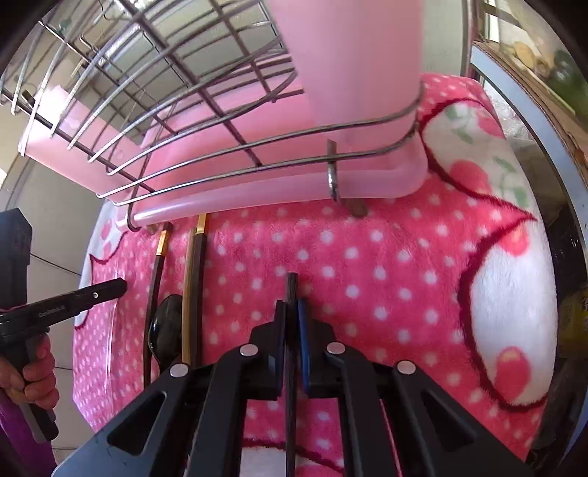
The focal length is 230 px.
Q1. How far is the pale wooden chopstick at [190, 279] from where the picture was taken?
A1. 147 mm

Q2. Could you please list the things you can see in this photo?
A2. I can see a wire rack, pink containers, a polka-dot cloth, chopstick-like sticks, a black spoon, black gripper parts and part of a hand.

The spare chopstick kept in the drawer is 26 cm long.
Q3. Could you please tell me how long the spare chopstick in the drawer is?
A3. 26 cm

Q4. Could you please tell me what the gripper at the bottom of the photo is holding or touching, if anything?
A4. A thin dark stick

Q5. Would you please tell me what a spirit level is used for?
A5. A spirit level is used to check whether a surface is perfectly horizontal or vertical.

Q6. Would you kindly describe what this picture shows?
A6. A black gripper is positioned over a patterned cloth beside a metal wire rack, with a few slender utensils lying nearby and a hand at the left edge.

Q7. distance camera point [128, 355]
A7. 156 mm

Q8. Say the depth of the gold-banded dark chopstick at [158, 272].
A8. 165 mm

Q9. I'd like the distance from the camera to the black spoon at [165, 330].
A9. 139 mm

